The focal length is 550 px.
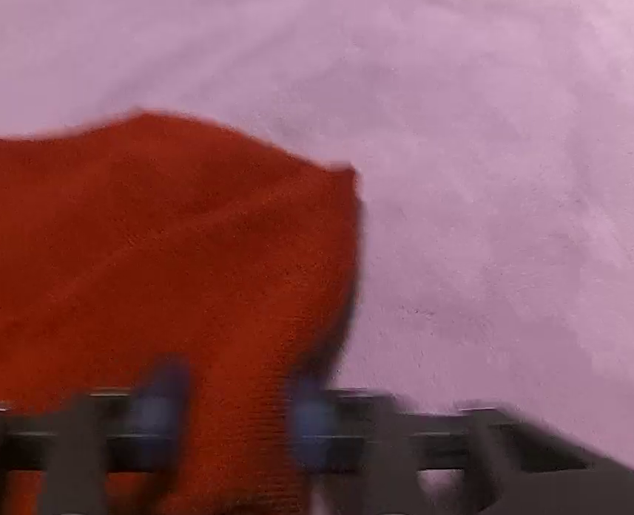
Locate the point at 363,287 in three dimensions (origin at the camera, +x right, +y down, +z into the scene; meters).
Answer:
(0.015, 0.009, 0.177)

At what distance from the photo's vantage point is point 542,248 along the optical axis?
0.18m

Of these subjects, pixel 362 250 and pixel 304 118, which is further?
pixel 304 118

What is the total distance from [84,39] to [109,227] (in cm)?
20.7

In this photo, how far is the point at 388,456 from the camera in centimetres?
7.7

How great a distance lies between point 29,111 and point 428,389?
0.26m

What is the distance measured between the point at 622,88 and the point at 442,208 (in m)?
0.13

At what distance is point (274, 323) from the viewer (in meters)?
0.14

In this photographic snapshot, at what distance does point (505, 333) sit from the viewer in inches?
6.30

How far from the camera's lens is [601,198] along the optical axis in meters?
0.19

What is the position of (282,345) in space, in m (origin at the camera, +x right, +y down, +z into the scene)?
(-0.009, 0.022, 0.137)

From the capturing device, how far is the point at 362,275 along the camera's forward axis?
0.18 meters

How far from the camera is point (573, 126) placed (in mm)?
214

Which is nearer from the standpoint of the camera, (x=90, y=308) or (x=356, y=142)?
(x=90, y=308)

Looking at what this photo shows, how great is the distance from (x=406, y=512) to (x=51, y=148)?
8.96 inches

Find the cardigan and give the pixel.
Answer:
(92, 270)

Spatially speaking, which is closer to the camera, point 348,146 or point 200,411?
point 200,411

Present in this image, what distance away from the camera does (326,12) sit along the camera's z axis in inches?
11.68
